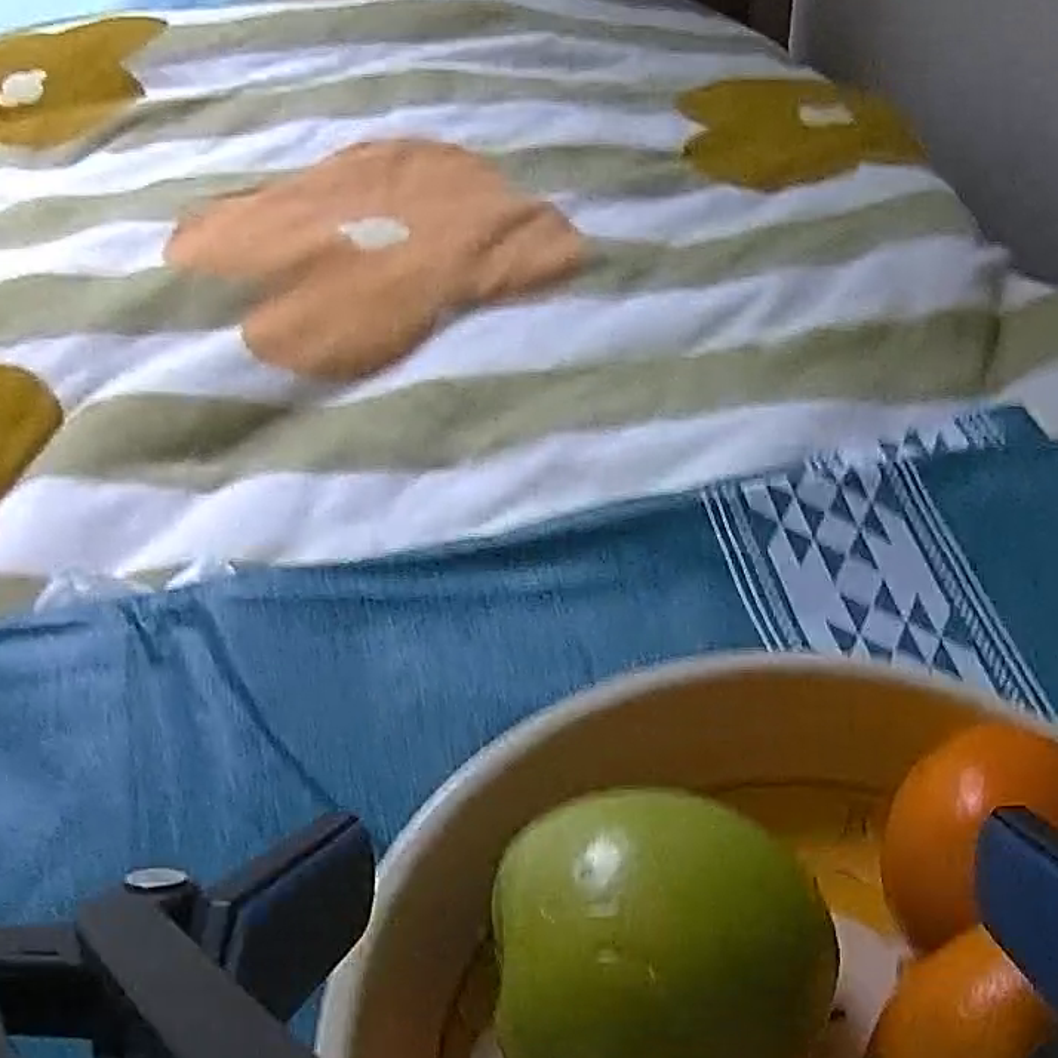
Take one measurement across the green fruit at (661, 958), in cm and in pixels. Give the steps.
Real span ≈ 5.7 cm
Opposite edges: (495, 962), (839, 954)
Span in pixels = sqrt((839 - 495)^2 + (962 - 954)^2) = 344 px
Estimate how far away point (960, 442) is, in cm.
37.9
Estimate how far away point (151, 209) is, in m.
0.734
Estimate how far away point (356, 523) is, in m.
0.581
